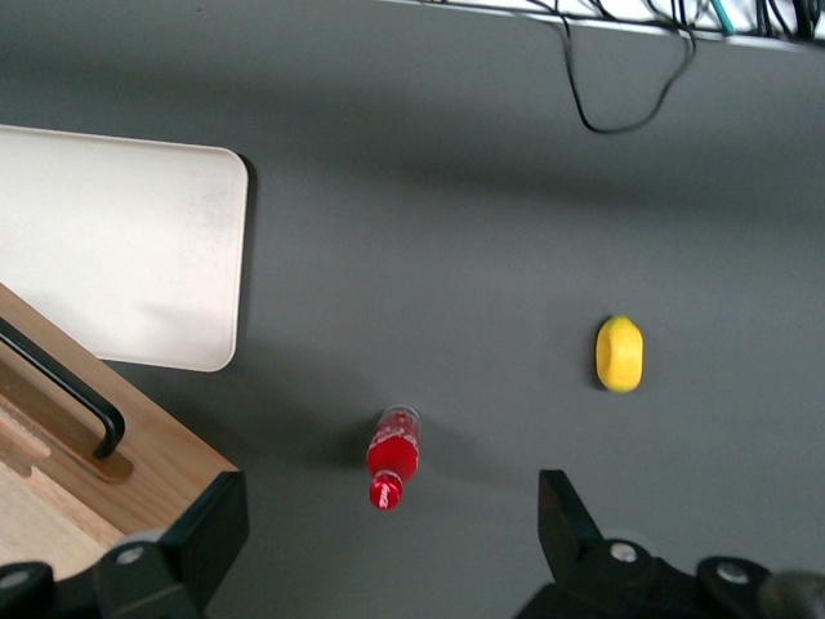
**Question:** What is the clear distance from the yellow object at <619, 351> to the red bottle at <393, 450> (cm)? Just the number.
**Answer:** 21.2

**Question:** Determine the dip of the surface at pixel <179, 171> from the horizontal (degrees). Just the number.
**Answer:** 1

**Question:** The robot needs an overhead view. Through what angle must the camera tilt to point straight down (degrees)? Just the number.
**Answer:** 6

